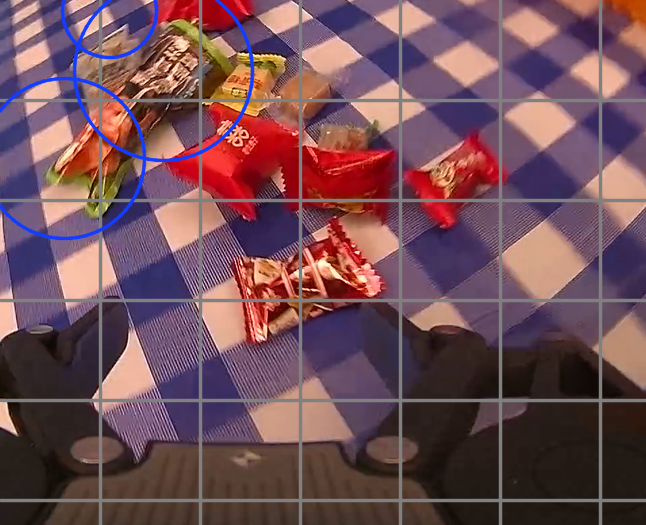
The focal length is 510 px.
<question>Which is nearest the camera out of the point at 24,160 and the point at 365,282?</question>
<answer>point at 365,282</answer>
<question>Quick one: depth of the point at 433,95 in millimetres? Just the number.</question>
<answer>243</answer>
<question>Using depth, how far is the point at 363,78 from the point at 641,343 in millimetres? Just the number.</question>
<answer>189</answer>
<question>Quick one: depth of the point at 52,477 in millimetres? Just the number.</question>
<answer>55</answer>
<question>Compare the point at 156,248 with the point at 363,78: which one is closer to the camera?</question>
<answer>point at 156,248</answer>
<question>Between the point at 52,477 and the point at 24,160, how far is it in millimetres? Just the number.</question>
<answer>269</answer>
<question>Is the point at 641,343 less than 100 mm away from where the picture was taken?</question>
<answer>No</answer>
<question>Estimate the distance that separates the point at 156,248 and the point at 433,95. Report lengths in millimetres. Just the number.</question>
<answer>155</answer>
